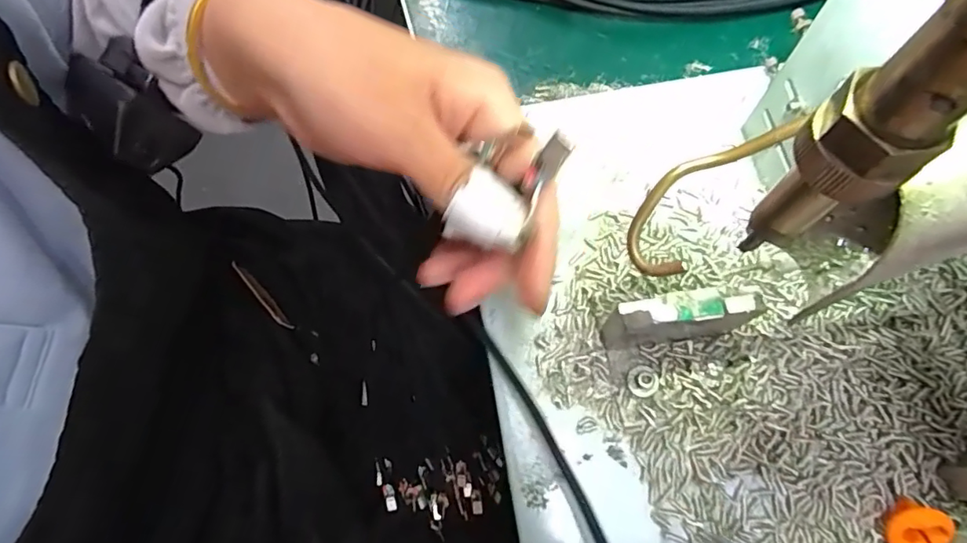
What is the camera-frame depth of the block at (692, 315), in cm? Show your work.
Edge pixels: (600, 328), (765, 304)
Real span across the view ≈ 6.2 cm
Span in pixels = √((765 - 600)² + (328 - 304)²) = 167 px
Focal length ≈ 540 px
Distance from the camera = focal length · real span / span in pixels = 540 · 6.2 / 167 = 20.0 cm
